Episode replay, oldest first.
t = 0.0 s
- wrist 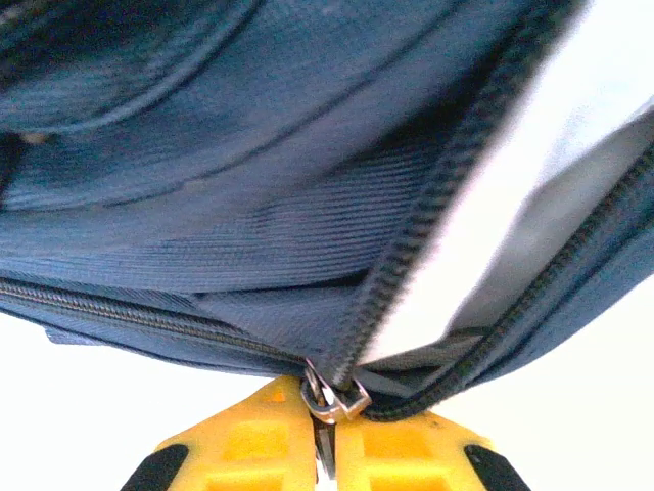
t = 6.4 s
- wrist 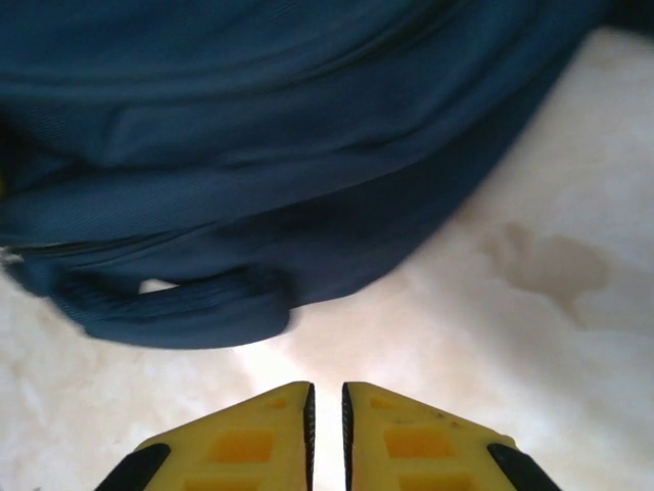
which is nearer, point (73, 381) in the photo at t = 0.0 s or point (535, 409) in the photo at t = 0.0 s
point (535, 409) in the photo at t = 0.0 s
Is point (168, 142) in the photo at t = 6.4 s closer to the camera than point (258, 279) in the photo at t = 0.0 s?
Nope.
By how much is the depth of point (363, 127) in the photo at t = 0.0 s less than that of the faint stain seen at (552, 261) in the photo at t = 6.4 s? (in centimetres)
6.7
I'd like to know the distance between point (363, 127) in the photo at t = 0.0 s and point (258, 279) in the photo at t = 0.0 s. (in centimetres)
4.1
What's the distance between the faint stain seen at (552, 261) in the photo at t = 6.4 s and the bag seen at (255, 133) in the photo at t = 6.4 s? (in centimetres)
11.4
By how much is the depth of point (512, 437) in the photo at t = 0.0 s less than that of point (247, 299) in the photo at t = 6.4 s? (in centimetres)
2.2
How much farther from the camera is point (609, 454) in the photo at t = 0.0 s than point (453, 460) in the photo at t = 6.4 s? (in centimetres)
4.9
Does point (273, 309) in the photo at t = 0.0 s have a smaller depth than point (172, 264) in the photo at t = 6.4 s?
Yep.
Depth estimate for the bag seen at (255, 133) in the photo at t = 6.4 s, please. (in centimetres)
11.7
